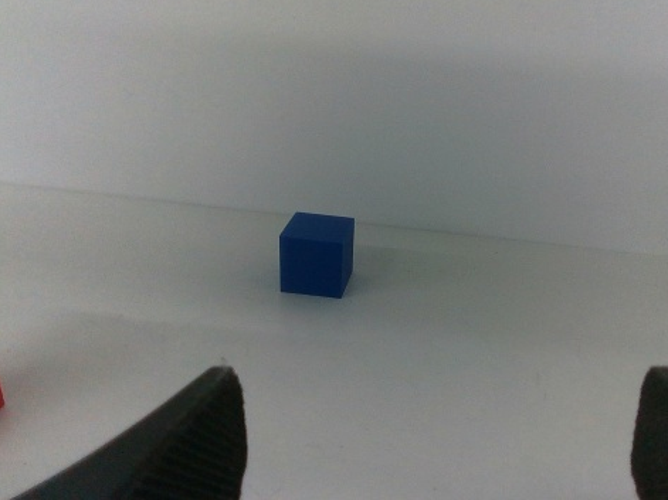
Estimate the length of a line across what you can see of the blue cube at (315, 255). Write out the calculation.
Actual span ≈ 6.8 cm
Endpoints: (311, 293), (320, 215)
Apparent span = √((320 - 311)² + (293 - 215)²) = 79 px
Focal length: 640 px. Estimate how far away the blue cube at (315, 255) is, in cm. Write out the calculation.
Depth = focal length × actual span / apparent span = 640 × 6.8 / 79 = 55.1 cm
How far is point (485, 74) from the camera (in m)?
0.593
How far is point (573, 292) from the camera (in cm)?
56.1
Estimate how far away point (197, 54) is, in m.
0.614
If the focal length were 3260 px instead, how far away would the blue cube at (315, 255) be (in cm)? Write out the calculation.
Depth = focal length × actual span / apparent span = 3260 × 6.8 / 79 = 280.6 cm
